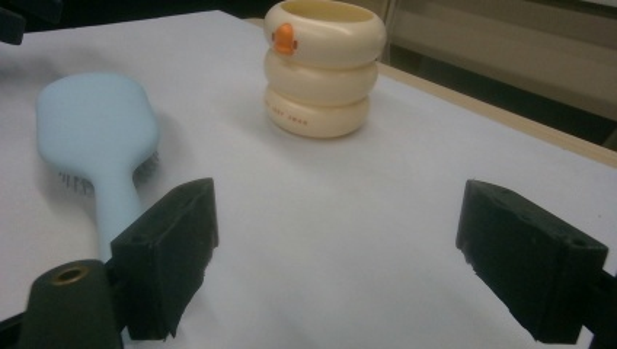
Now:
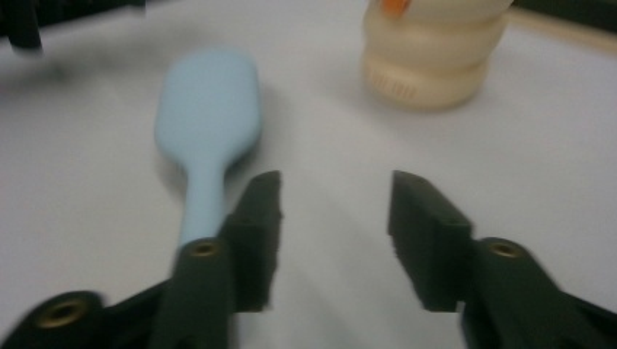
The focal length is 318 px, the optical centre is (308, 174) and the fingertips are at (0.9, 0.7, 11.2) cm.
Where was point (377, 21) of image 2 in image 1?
[273, 60]
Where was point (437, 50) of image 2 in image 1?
[325, 86]
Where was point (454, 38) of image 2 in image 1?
[338, 77]
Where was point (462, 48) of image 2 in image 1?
[342, 87]
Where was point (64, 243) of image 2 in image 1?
out of view
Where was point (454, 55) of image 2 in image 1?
[338, 93]
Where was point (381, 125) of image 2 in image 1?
[278, 153]
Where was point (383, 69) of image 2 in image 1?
[280, 101]
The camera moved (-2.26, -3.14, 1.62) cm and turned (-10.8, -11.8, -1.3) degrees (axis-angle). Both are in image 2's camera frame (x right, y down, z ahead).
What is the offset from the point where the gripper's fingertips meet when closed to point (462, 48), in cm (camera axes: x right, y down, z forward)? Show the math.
In image 1: (342, 87)
Lens distortion: small
With the camera's turn undone = (342, 87) rotated by (10.8, 11.8, 1.3) degrees = (419, 14)
Parallax in x = 419 − 462 = -43 px
Pixels from centre = 419 − 308 = 111 px
Depth = (focal length × move right − pixels from centre × move ahead) ÷ parallax = (318 × (-2.26) − 111 × 1.62) ÷ (-43) = (-718.68 − 179.82) ÷ (-43) = -898.5 ÷ (-43) = 20.9 cm
Right of the camera = (x − centre x) × depth ÷ focal length = (462 − 308) × 20.9 ÷ 318 = 10.1 cm
Down from the camera = (y − centre y) × depth ÷ focal length = (48 − 174) × 20.9 ÷ 318 = -8.3 cm
From the fingertips = (right, down, depth) − fingertips = (10.1, -8.3, 20.9) − (0.9, 0.7, 11.2) = (9.2, -9.0, 9.7) cm
If I closed now, would that point be between the fingertips? no
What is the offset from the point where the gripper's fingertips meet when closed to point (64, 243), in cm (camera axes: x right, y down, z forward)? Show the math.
In image 1: out of view, so can't triangulate
Depth ≈ 17.1 cm
Right of the camera ≈ -13.3 cm
Down from the camera ≈ 3.8 cm
From the fingertips = (right, down, depth) − fingertips = (-13.3, 3.8, 17.1) − (0.9, 0.7, 11.2) = (-14.2, 3.1, 5.9) cm
If I closed now, would that point be between the fingertips? no
